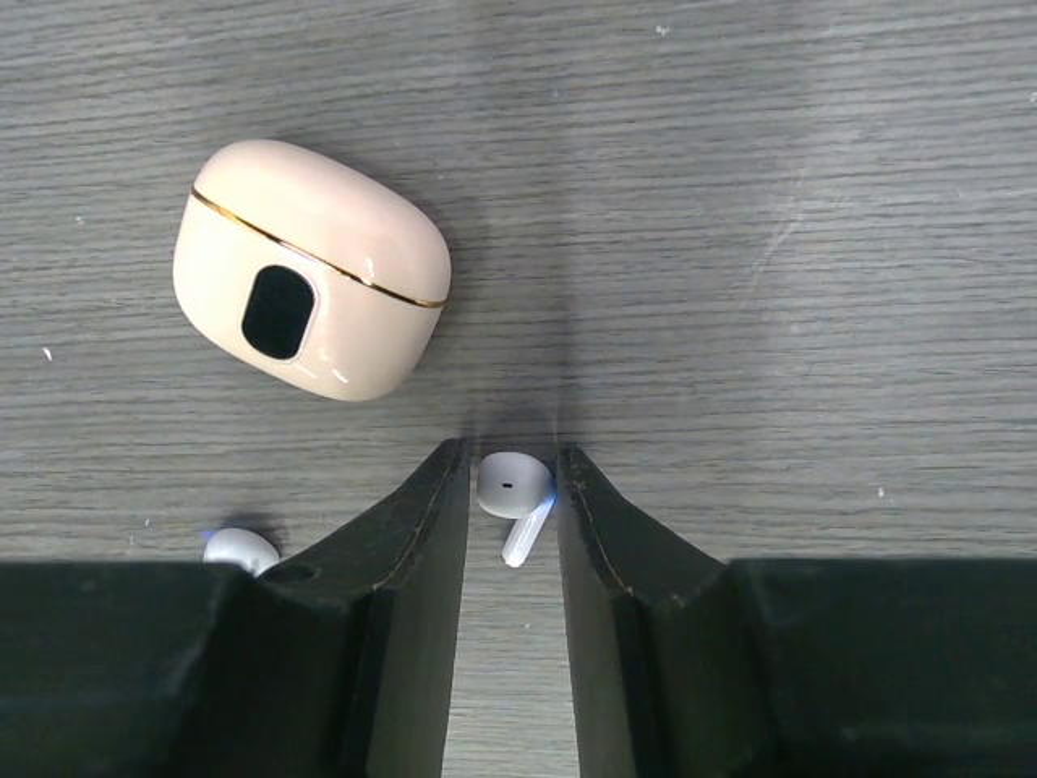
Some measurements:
* **the white earbud at (516,485) depth (from camera):** 15 centimeters.
* **the peach-coloured case breadth:** 5 centimeters.
* **distance from camera to the peach-coloured case:** 12 centimeters.
